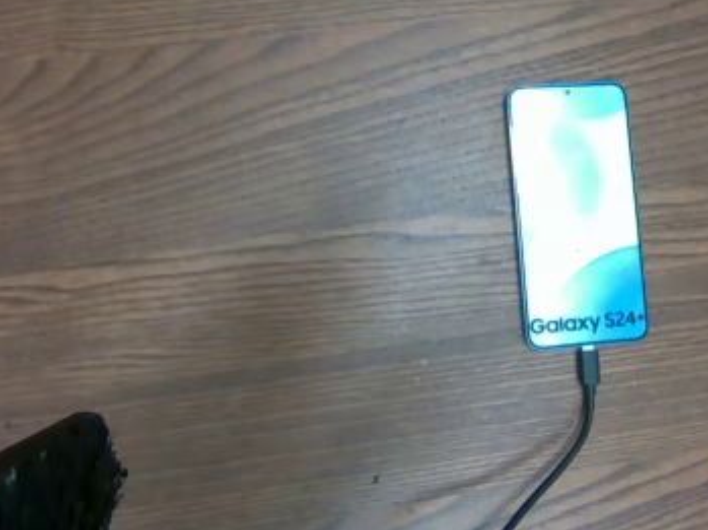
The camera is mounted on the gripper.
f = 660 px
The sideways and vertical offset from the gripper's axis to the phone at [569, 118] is 80 millimetres right and 50 millimetres down.
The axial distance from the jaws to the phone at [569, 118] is 317 millimetres.
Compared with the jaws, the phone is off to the right.
